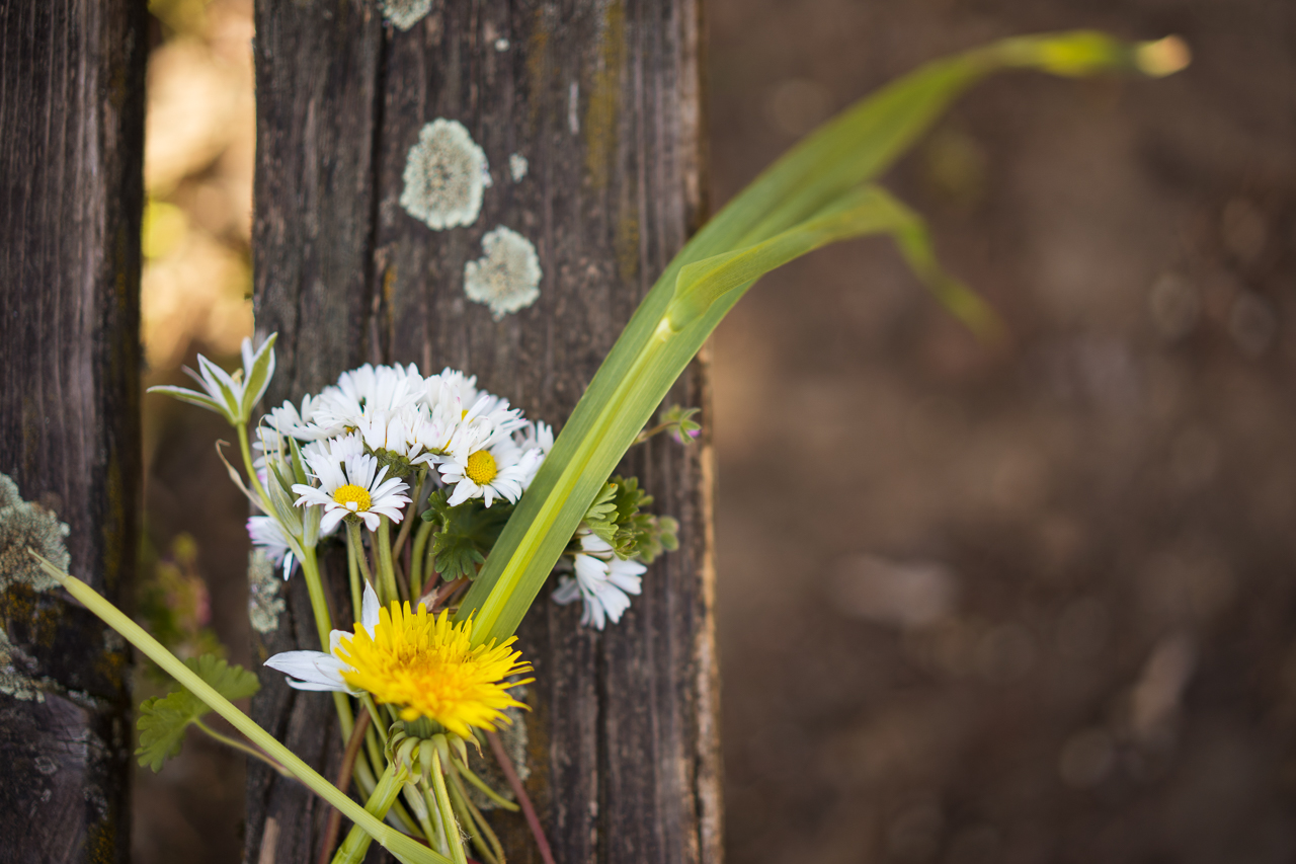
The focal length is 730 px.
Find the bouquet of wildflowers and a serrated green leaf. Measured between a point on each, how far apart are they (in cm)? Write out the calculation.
Bouquet of wildflowers: at (522, 483), depth ≈ 13.2 cm
Serrated green leaf: at (186, 708), depth ≈ 13.2 cm
Gap across the image ≈ 7.3 cm
Depth gap = 13.2 − 13.2 = 0.0 cm
Total distance = √(gap across the image² + depth gap²) = √(7.3² + 0.0²) = 7.3 cm
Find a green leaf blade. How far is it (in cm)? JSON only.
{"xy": [734, 276], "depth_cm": 13.5}
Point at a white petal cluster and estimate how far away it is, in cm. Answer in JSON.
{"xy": [397, 444], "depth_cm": 12.5}
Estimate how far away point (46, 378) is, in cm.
15.7
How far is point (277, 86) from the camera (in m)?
0.166
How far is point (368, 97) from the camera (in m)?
0.165
